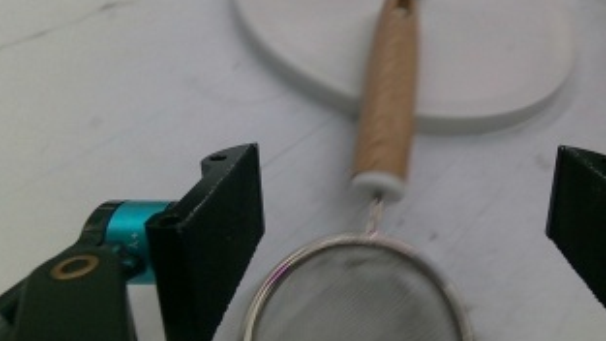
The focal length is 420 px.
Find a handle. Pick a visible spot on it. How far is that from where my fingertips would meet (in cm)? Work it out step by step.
Where the fingertips would meet: pixel (404, 175), depth ~ 11.2 cm
Handle: pixel (390, 86), depth ~ 17.3 cm
Forward = object depth - fingertip depth = 17.3 - 11.2 = 6.1 cm
Right of the fingertips ~ 0.0 cm
Down from the fingertips ~ -3.3 cm
Distance = sqrt(forward**2 + right**2 + down**2) = sqrt(6.1**2 + 0.0**2 + (-3.3)**2) = 6.9 cm
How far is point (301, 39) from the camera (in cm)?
20.9
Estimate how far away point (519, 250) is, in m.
0.171
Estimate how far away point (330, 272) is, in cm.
15.1
